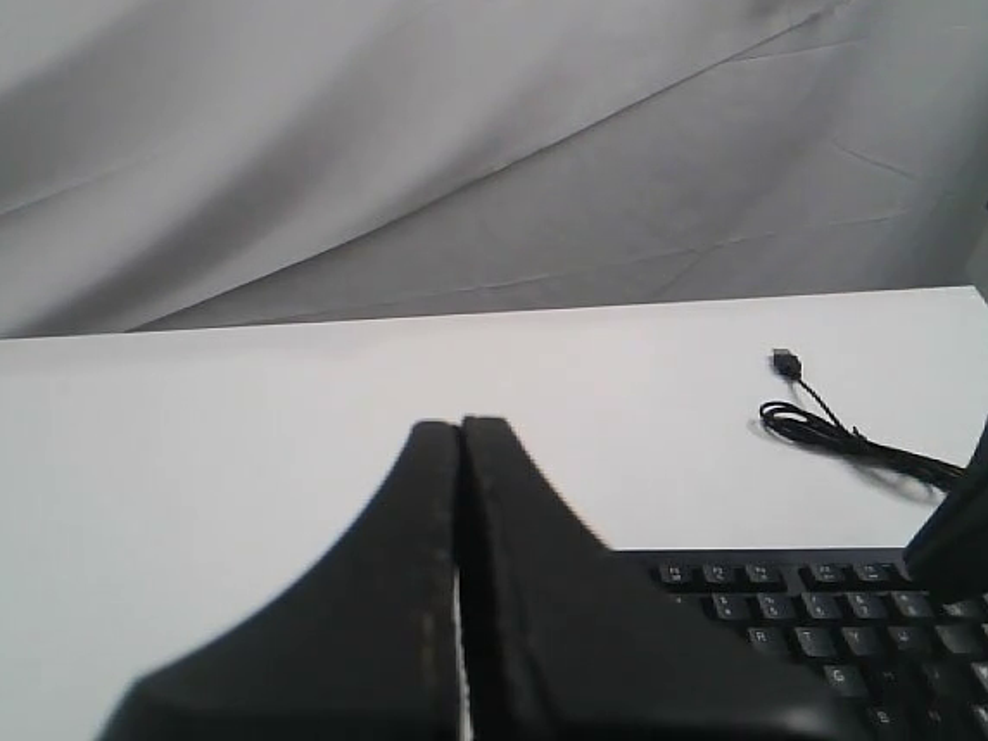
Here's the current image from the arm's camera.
<question>Say whether the arm needs to shift left or right to align with the plug at (785, 365). Tell me briefly.</question>
<answer>For the plug at (785, 365), it's right.</answer>
<question>How far forward along the gripper's pointing direction does the plug at (785, 365) sit relative to the gripper's fingertips? I need it in mm. Tell me briefly.</question>
<answer>Around 279 millimeters forward.</answer>
